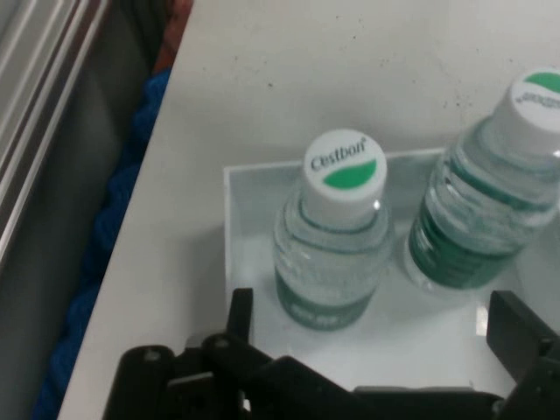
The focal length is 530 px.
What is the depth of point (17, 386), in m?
0.552
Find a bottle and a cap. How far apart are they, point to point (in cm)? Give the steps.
Bottle: pixel (333, 227), depth: about 24.2 cm
Cap: pixel (345, 162), depth: about 22.6 cm
Difference across the image: about 2.8 cm
Depth difference = 24.2 - 22.6 = 1.6 cm
Straight-line distance = sqrt(difference across the image^2 + depth difference^2) = sqrt(2.8^2 + 1.6^2) = 3.2 cm
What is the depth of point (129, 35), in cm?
75.1
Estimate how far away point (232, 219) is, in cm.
34.5
